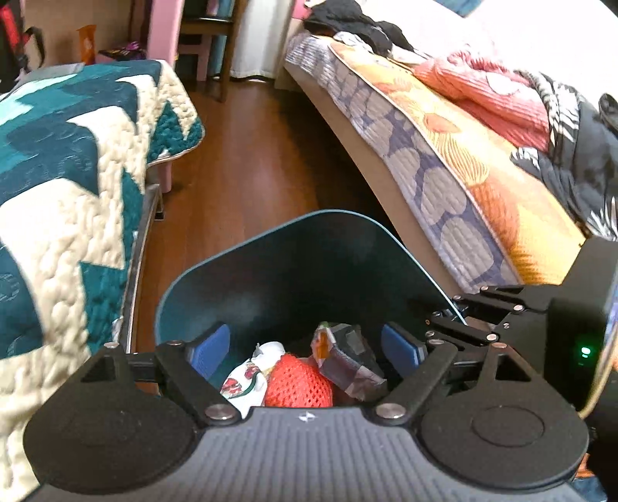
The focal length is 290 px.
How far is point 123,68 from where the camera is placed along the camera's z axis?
0.316m

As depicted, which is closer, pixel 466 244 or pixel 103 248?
pixel 103 248

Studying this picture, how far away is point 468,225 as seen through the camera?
36.3cm

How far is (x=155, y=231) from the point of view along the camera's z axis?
2.013 feet

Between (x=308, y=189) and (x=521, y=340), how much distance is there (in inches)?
30.77

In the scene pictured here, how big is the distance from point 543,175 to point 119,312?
29.38 inches

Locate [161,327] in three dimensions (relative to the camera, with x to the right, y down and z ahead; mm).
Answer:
(-114, 55, 202)

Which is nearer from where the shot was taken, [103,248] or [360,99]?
[103,248]

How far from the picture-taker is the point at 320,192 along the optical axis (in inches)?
34.38

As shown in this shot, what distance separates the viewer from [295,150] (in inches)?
40.18

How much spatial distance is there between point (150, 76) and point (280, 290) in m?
0.371

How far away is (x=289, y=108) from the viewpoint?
1311 millimetres

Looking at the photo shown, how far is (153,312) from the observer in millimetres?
490

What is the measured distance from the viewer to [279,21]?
1240 mm

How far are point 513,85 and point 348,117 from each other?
0.465 meters

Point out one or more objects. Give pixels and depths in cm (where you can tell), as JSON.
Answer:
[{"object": "dark teal trash bin", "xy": [293, 246], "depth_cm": 27.6}, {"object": "white printed wrapper", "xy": [243, 382], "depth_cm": 29.9}, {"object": "clear plastic wrapper", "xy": [347, 359]}, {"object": "red mesh net", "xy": [299, 386]}]

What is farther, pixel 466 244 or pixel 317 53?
pixel 317 53

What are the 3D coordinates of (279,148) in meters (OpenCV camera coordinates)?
(-0.098, -0.398, 1.002)
